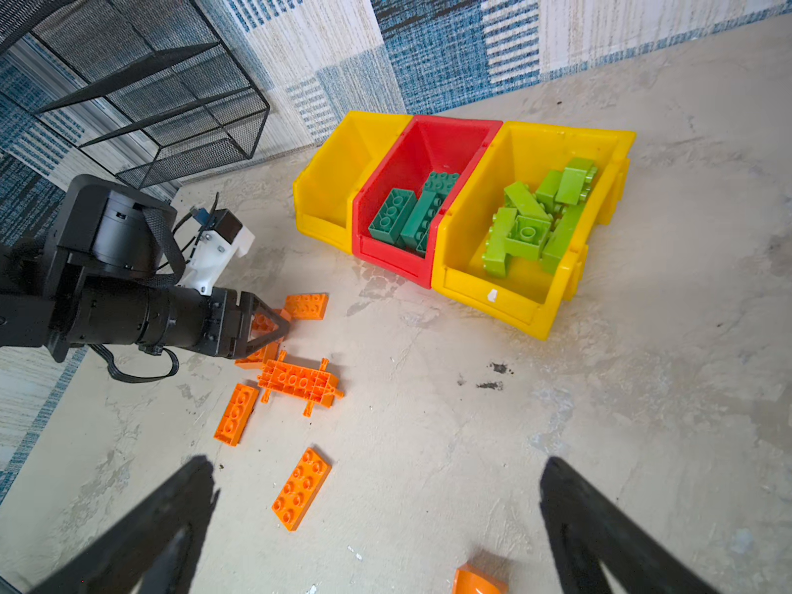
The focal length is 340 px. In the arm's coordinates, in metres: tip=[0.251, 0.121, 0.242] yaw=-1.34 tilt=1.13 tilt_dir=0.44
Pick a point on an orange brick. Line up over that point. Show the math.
Orange brick: at (298, 493)
Where the gripper would land: (489, 521)
Offset right in the image ≈ -0.177 m
Offset up in the image ≈ 0.026 m
Image right, in the arm's axes = (cos(yaw), sin(yaw)) = (cos(-1.34), sin(-1.34)) = (0.229, -0.973)
Image up, in the arm's axes = (-sin(yaw), cos(yaw)) = (0.973, 0.229)
Move = offset right * image right + offset up * image up = -0.177 * (0.229, -0.973) + 0.026 * (0.973, 0.229) = (-0.015, 0.178) m
Target = tip + move = (0.251, 0.121) + (-0.015, 0.178) = (0.236, 0.299) m
Length of the move = sqrt((-0.015)^2 + 0.178^2) = 0.179 m
Lined up before the move (within 0.02 m)? 0.179 >= 0.02, so no
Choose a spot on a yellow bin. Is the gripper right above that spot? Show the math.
Yellow bin: at (528, 149)
Where the gripper would land: (489, 521)
Offset right in the image ≈ 0.110 m
Offset up in the image ≈ 0.304 m
Image right, in the arm's axes = (cos(yaw), sin(yaw)) = (cos(-1.34), sin(-1.34)) = (0.229, -0.973)
Image up, in the arm's axes = (-sin(yaw), cos(yaw)) = (0.973, 0.229)
Move = offset right * image right + offset up * image up = 0.110 * (0.229, -0.973) + 0.304 * (0.973, 0.229) = (0.321, -0.037) m
Target = tip + move = (0.251, 0.121) + (0.321, -0.037) = (0.572, 0.084) m
Length of the move = sqrt(0.321^2 + (-0.037)^2) = 0.323 m
Lined up (within 0.02 m)? 0.323 >= 0.02, so no
